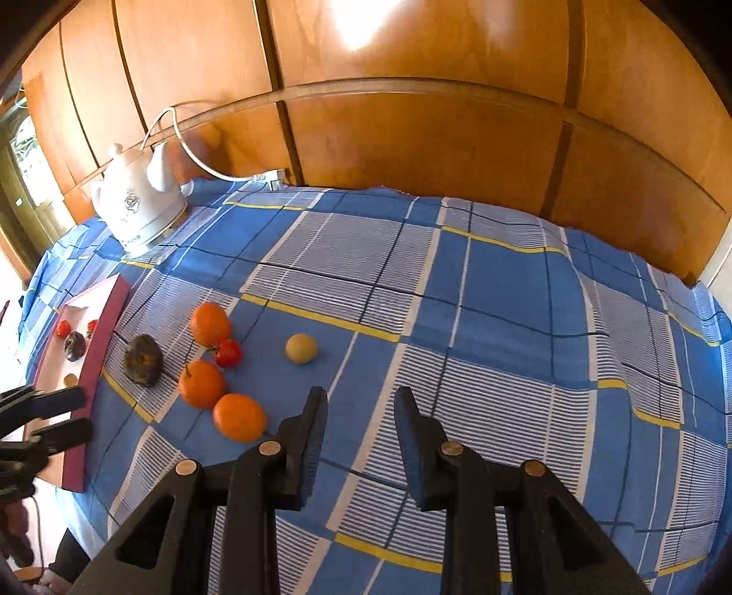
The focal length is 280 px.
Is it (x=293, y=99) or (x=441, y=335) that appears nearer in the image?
(x=441, y=335)

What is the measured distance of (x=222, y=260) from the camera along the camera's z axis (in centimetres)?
30.8

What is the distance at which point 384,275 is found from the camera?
267mm

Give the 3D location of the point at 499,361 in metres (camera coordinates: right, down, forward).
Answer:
(0.111, 0.034, 0.203)

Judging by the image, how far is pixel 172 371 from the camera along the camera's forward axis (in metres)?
0.22

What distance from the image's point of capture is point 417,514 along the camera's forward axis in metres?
0.14

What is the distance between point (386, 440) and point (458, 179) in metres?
0.33

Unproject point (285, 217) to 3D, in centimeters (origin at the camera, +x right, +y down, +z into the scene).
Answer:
(-10.0, -13.6, 35.0)

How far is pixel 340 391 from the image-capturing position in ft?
0.67

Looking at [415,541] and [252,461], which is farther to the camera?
[415,541]

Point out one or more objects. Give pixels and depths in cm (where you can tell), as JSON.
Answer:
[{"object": "white kettle", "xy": [137, 206], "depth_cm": 30.7}, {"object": "dark rough fruit", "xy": [143, 359], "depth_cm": 20.4}, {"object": "small yellow fruit", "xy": [301, 349], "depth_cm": 21.2}, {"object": "white pink-rimmed tray", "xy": [99, 353]}]

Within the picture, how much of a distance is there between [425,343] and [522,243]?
0.18 m

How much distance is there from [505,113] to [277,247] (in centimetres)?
32.4

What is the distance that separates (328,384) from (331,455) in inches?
2.17

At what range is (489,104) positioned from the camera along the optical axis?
9.20 inches

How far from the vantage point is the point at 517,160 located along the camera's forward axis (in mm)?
277

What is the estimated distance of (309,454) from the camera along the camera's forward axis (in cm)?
7.9

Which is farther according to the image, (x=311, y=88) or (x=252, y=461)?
(x=311, y=88)
